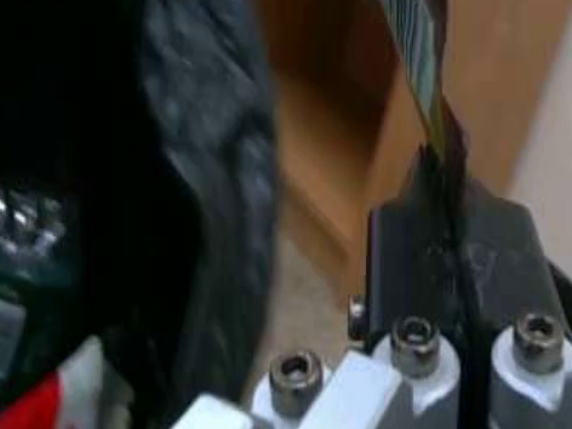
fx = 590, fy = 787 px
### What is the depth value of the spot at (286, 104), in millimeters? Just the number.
915

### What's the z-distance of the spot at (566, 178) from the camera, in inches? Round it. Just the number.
31

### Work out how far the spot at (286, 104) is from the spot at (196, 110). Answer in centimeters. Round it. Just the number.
73

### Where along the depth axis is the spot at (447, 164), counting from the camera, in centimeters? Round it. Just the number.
12

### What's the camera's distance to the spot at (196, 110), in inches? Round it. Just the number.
7

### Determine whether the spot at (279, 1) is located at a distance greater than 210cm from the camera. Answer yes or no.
no

